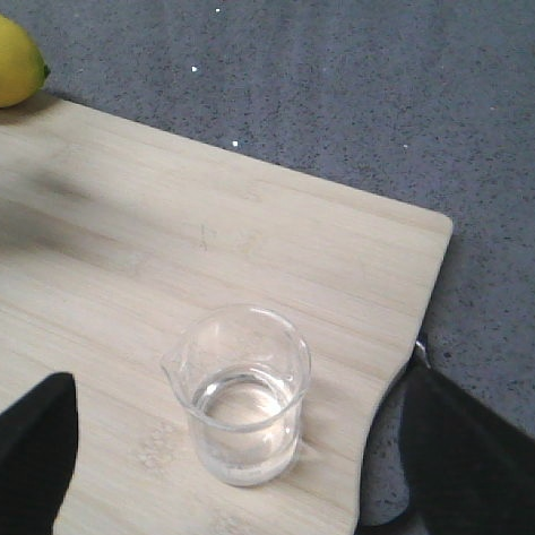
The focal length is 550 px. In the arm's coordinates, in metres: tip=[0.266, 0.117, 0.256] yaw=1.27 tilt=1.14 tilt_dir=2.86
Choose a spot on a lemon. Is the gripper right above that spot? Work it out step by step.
Lemon: at (14, 72)
Going straight down, the gripper lands: below the picture
Gap right in the picture ≈ -0.150 m
Gap up in the picture ≈ 0.287 m
Picture right, in the arm's axes = (cos(yaw), sin(yaw)) = (cos(1.27), sin(1.27)) = (0.296, 0.955)
Picture up, in the arm's axes = (-sin(yaw), cos(yaw)) = (-0.955, 0.296)
Move = gap right * picture right + gap up * picture up = -0.150 * (0.296, 0.955) + 0.287 * (-0.955, 0.296) = (-0.318, -0.058) m
New position = tip + move = (0.266, 0.117) + (-0.318, -0.058) = (-0.052, 0.059) m
Distance to move = sqrt((-0.318)^2 + (-0.058)^2) = 0.323 m
Lined up (within 0.02 m)? 0.323 >= 0.02, so no
